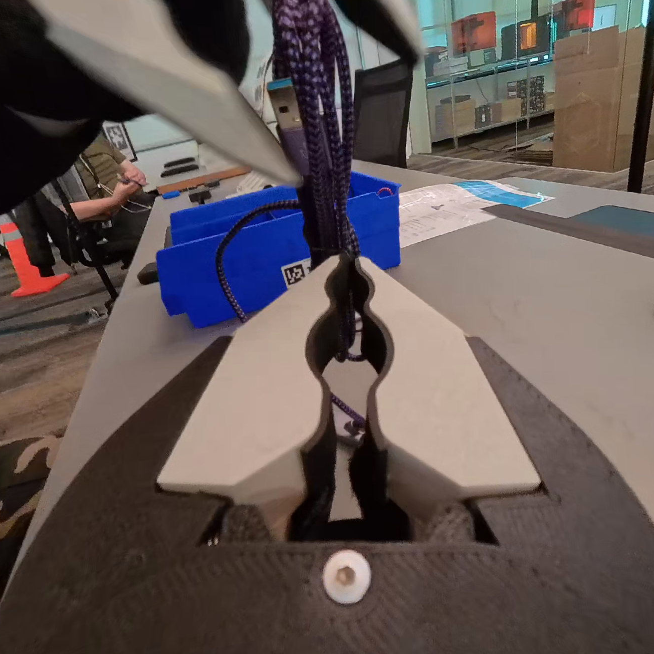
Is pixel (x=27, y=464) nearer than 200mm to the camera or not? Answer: No
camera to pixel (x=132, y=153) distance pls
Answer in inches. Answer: 125.1in
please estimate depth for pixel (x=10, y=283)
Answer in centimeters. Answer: 350.7cm
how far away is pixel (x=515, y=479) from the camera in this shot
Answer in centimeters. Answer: 6.5cm
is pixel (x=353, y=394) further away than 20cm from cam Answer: Yes
